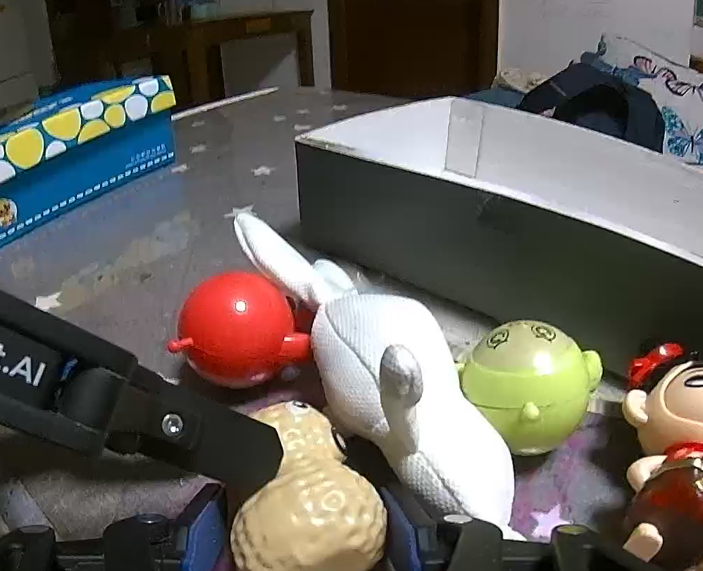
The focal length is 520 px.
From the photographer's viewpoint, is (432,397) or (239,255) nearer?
(432,397)

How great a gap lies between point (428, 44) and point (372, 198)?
233.8 cm

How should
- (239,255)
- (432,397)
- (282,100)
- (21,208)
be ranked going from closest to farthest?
(432,397), (239,255), (21,208), (282,100)

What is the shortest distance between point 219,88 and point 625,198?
299.4cm

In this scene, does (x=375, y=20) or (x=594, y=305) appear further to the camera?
(x=375, y=20)

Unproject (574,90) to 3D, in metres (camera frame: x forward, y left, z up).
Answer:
(1.121, -0.538, 0.484)

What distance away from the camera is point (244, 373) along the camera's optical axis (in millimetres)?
199

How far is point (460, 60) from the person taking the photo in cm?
221.3

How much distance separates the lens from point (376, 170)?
0.777ft

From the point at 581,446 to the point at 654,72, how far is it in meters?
1.680

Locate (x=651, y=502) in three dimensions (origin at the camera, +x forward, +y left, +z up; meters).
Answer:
(0.128, -0.092, -0.060)

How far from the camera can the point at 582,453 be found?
0.179 m

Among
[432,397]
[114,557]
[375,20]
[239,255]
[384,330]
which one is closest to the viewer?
[114,557]

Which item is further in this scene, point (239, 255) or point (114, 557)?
point (239, 255)

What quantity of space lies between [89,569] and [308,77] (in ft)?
8.899

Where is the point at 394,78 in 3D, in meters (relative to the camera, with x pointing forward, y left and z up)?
(2.454, -0.228, 1.032)

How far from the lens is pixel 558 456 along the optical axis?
17.8cm

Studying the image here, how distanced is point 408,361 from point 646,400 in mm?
99

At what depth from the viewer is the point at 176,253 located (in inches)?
12.02

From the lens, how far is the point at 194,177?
423 millimetres

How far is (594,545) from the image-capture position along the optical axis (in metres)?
0.074

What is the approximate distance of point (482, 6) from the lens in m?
1.891

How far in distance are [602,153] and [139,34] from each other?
7.671 feet
